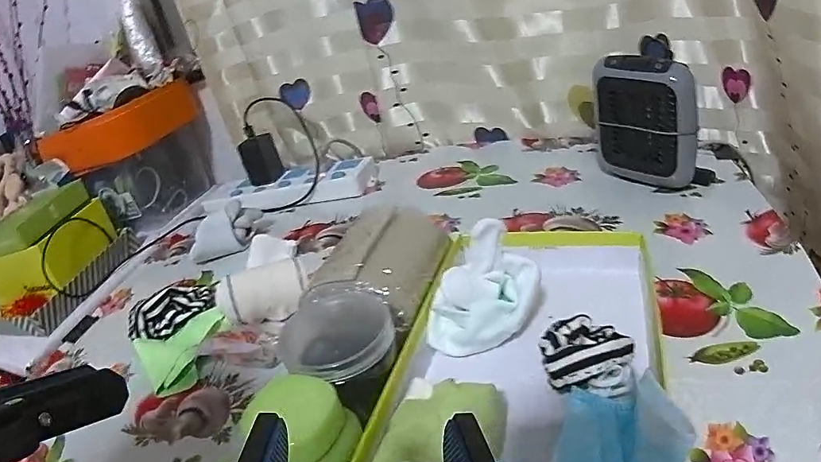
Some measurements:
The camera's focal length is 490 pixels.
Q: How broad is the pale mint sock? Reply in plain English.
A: For the pale mint sock, the width is 0.063 metres.
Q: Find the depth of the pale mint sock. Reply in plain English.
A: From the viewpoint of this photo, the pale mint sock is 0.305 metres away.
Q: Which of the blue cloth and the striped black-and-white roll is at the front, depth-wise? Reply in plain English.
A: When the blue cloth and the striped black-and-white roll are compared by distance to the camera, the closer is the blue cloth.
